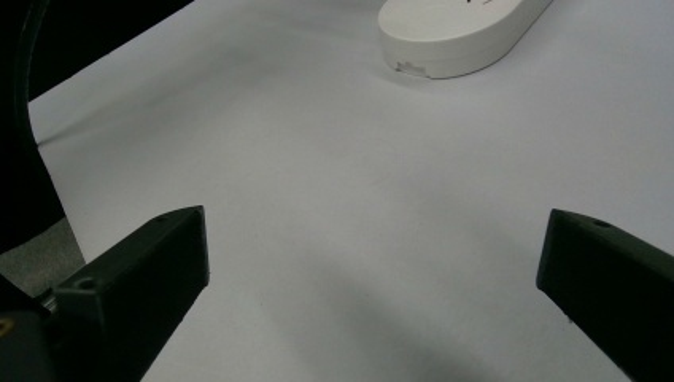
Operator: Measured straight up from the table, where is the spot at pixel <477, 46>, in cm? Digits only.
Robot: 2.0
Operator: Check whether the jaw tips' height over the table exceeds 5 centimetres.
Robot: Yes.
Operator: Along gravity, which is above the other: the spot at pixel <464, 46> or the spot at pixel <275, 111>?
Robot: spot at pixel <464, 46>
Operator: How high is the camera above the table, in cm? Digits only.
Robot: 15.8
